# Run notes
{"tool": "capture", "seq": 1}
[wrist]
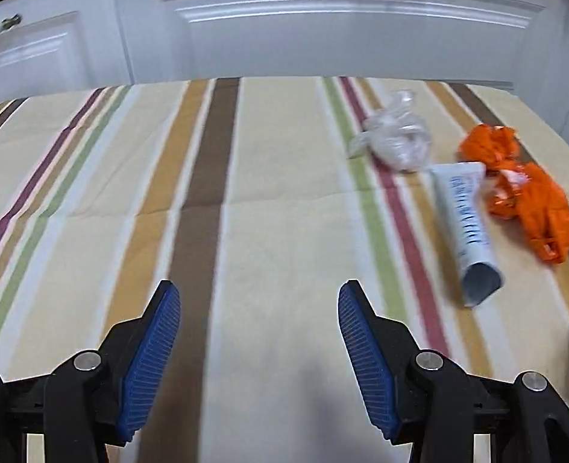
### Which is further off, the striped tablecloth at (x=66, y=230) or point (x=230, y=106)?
point (x=230, y=106)

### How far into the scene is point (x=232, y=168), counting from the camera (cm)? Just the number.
28.6

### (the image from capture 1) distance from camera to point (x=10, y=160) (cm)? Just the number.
30.5

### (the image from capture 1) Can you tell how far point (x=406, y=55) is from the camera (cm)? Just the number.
51.4

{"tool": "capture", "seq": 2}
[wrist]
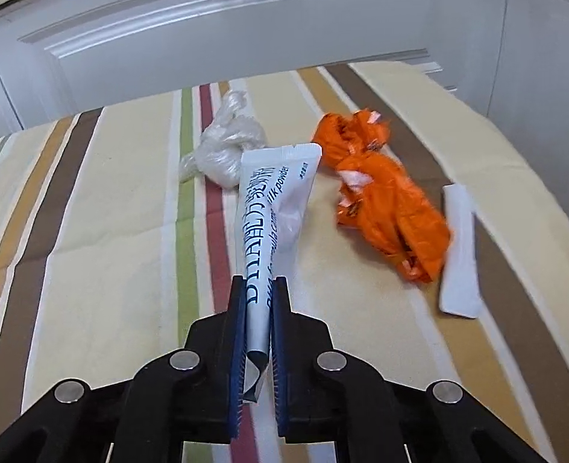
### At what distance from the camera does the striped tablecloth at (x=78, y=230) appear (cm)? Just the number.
23.8

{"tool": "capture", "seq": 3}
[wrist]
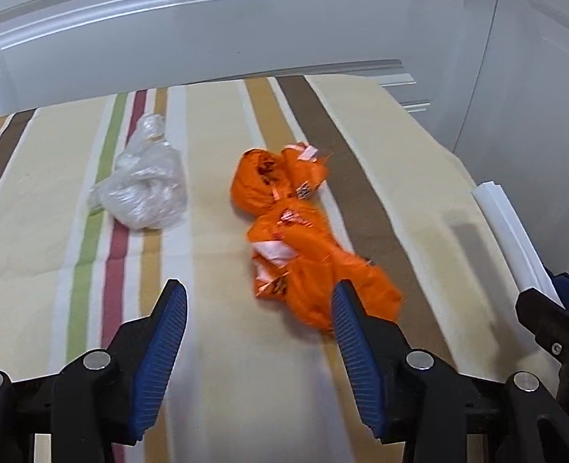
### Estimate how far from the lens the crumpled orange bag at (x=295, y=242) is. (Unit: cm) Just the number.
15.3

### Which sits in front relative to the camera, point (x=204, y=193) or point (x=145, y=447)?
point (x=145, y=447)

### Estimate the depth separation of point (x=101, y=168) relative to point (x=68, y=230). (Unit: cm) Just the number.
4.0

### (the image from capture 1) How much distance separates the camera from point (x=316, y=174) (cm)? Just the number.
28.0

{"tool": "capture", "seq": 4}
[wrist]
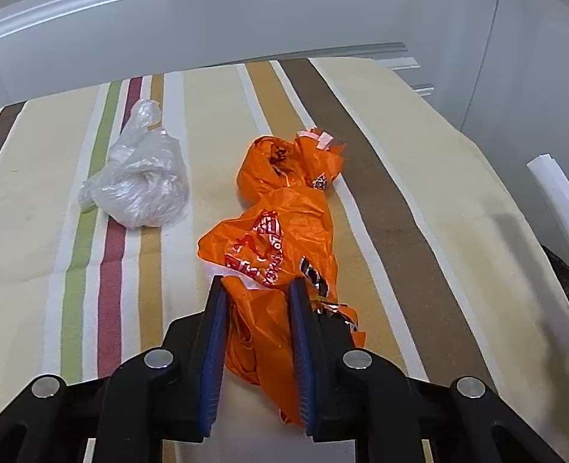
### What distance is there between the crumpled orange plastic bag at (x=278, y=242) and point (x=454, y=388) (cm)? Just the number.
7.9

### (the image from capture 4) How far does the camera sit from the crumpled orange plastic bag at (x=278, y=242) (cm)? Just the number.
13.2

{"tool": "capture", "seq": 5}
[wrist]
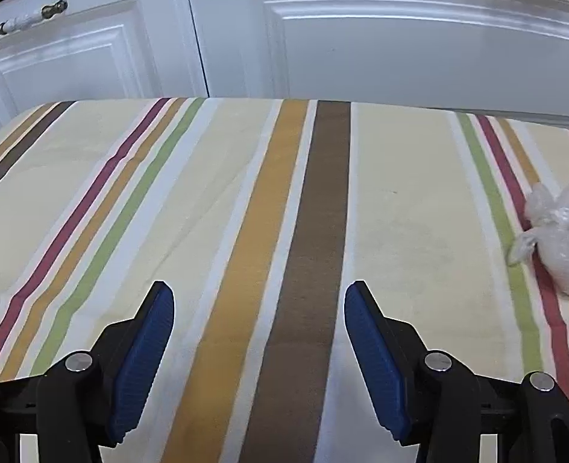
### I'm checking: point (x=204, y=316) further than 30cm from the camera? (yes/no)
No.

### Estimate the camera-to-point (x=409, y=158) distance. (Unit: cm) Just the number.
25.4

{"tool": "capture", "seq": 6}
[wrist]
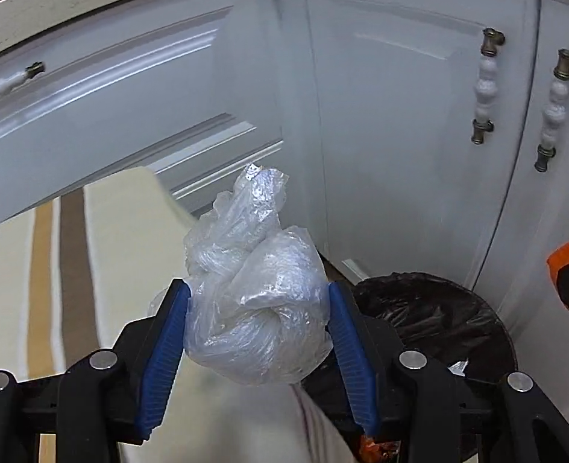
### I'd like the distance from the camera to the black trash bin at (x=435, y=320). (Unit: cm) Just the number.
47.7

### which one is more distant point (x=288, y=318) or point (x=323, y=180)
point (x=323, y=180)

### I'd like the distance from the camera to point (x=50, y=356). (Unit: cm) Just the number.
19.9

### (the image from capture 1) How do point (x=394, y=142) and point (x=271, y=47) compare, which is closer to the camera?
point (x=394, y=142)

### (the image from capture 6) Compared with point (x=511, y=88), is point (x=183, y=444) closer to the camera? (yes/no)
Yes.

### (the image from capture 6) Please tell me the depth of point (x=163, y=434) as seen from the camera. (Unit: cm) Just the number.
16.3

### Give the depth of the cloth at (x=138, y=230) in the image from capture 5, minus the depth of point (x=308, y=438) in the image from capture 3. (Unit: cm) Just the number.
8.3

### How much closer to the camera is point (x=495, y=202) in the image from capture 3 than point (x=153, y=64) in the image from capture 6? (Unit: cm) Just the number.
27.3

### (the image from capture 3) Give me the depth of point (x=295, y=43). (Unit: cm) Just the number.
46.4

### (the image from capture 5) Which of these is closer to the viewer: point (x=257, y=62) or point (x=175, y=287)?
point (x=175, y=287)

